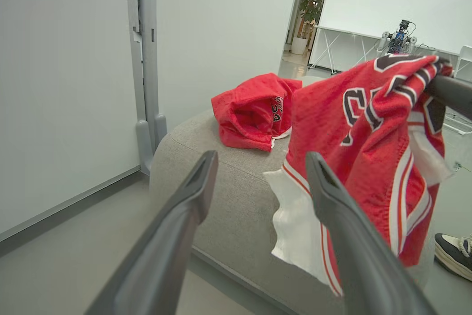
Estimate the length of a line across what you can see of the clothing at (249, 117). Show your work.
Physical size ≈ 13.5 cm
Opposite edges: (242, 147), (261, 75)
Size in the image = √((261 − 242)² + (147 − 75)²) = 74 px
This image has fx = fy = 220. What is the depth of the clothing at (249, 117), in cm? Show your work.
Depth = focal length × physical size ÷ size in the image = 220 × 13.5 ÷ 74 = 40.1 cm
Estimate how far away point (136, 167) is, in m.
0.731
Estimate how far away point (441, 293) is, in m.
0.561
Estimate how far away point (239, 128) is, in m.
0.378
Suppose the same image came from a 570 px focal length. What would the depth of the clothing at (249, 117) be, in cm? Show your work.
Depth = focal length × physical size ÷ size in the image = 570 × 13.5 ÷ 74 = 104.0 cm
